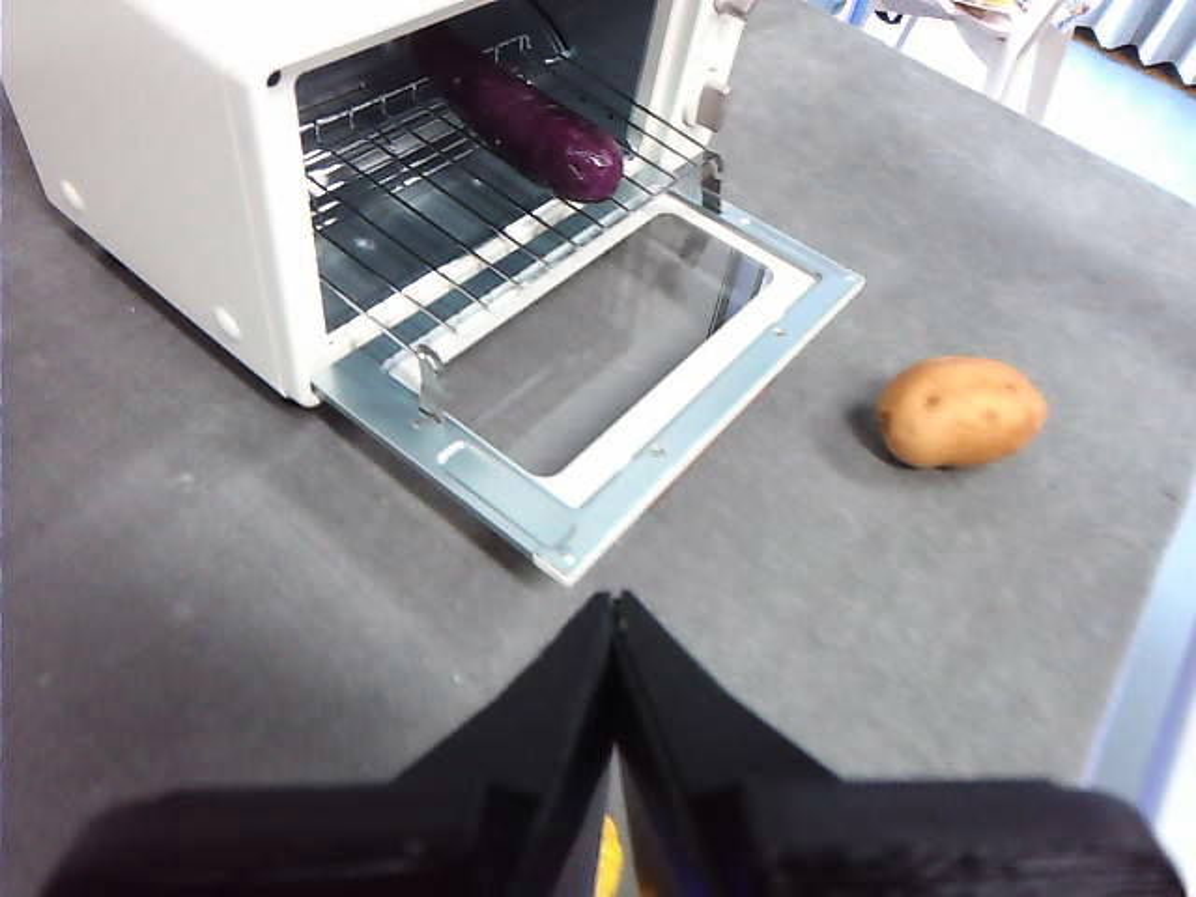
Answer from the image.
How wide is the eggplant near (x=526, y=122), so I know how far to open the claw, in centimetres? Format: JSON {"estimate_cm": 4.3}
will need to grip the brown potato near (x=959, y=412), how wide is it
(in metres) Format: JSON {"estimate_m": 0.063}
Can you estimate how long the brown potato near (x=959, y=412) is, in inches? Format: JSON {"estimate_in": 3.7}
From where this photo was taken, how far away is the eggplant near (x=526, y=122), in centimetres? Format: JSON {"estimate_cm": 49.9}
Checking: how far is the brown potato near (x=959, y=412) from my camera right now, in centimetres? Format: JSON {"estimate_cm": 46.1}
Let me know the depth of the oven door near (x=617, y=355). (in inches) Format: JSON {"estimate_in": 20.2}
